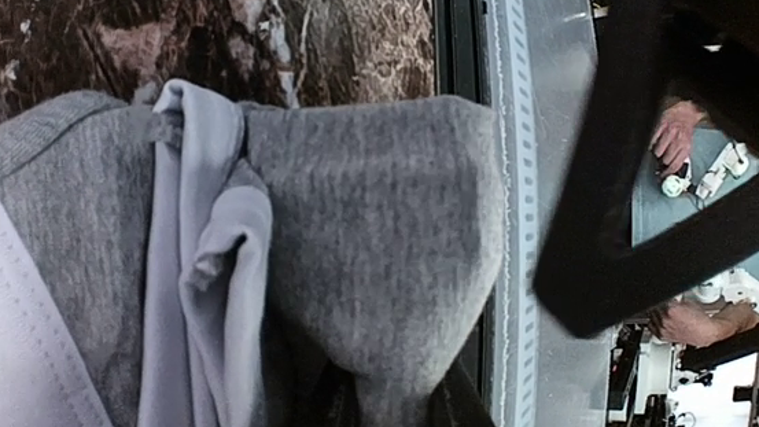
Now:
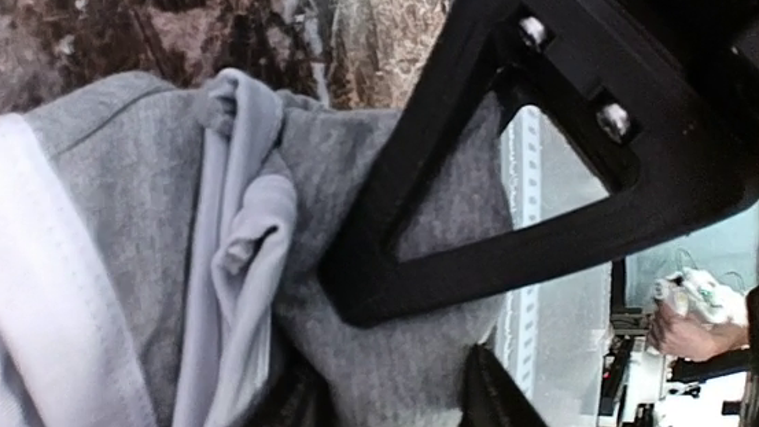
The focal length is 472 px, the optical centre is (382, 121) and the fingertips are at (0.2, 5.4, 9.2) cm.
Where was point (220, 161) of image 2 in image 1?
[171, 176]
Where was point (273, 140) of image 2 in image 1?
[237, 150]
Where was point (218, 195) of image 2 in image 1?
[174, 211]
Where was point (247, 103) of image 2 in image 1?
[196, 113]
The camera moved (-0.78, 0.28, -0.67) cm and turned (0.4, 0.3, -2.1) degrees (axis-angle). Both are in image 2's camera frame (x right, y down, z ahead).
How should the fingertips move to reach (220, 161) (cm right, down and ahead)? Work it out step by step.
Match in image 1: (171, 176)
Lens distortion: too large to triangulate
Depth by eye ~ 8.0 cm
Right of the camera = (x - centre x) * depth / focal length = (220 - 382) * 8.0 / 472 = -2.7 cm
Down from the camera = (y - centre y) * depth / focal length = (161 - 121) * 8.0 / 472 = 0.7 cm
Offset = (right, down, depth) - fingertips = (-2.7, 0.7, 8.0) - (0.2, 5.4, 9.2) = (-2.9, -4.7, -1.2) cm
Would closing now pinch that exact spot? no
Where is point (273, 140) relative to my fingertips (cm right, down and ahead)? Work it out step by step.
Match in image 1: (237, 150)
Lens distortion: too large to triangulate
Depth by eye ~ 8.7 cm
Right of the camera = (x - centre x) * depth / focal length = (273 - 382) * 8.7 / 472 = -2.0 cm
Down from the camera = (y - centre y) * depth / focal length = (140 - 121) * 8.7 / 472 = 0.4 cm
Offset = (right, down, depth) - fingertips = (-2.0, 0.4, 8.7) - (0.2, 5.4, 9.2) = (-2.2, -5.0, -0.5) cm
Would closing now pinch that exact spot? no
